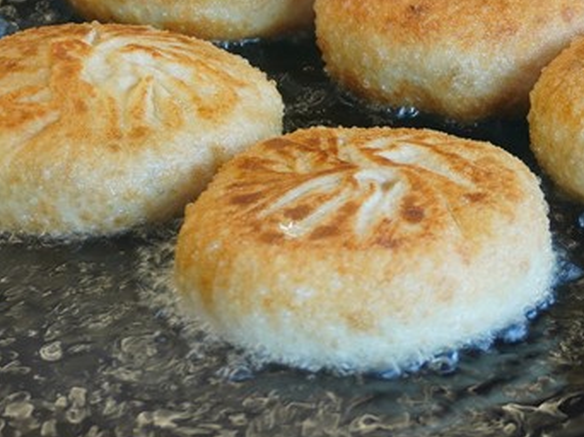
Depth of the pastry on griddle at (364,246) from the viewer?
Looks like 632 mm.
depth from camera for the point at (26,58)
Looks like 700 mm.
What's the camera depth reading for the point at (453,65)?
Somewhere near 706 mm.
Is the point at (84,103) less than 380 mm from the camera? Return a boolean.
false
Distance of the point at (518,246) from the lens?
I'd estimate 641 mm.
